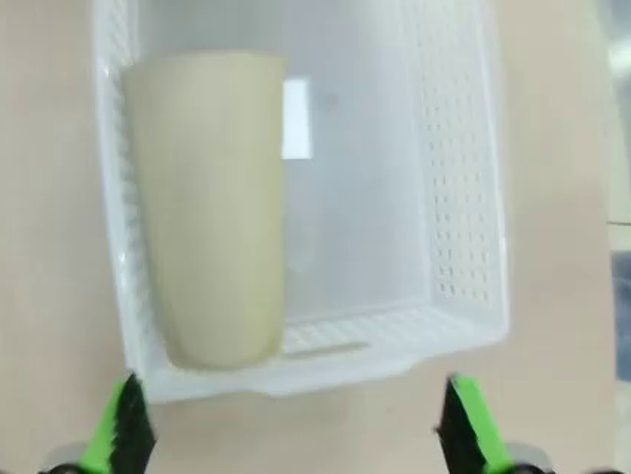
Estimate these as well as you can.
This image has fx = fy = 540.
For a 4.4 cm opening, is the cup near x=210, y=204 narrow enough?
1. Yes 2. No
2. No
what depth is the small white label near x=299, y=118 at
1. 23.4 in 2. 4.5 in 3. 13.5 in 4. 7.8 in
3. 13.5 in
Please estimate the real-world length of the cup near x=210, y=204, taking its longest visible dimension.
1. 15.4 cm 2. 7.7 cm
1. 15.4 cm
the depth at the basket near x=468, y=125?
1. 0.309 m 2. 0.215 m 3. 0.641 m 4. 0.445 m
1. 0.309 m
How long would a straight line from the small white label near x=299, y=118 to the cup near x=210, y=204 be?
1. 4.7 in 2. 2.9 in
1. 4.7 in
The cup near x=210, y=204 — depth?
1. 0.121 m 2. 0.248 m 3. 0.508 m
2. 0.248 m
